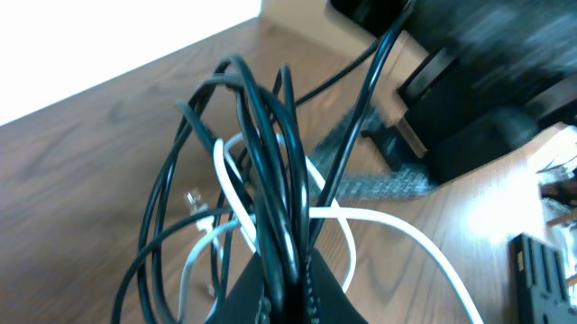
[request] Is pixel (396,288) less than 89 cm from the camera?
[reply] Yep.
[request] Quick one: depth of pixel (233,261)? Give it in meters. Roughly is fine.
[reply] About 0.35 m.
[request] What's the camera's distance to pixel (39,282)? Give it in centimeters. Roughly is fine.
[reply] About 29 cm.
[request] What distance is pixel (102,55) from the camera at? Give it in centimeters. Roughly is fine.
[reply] About 49 cm.
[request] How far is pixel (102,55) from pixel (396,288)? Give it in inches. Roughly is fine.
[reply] About 23 in.
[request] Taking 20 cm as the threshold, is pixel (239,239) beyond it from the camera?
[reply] Yep.
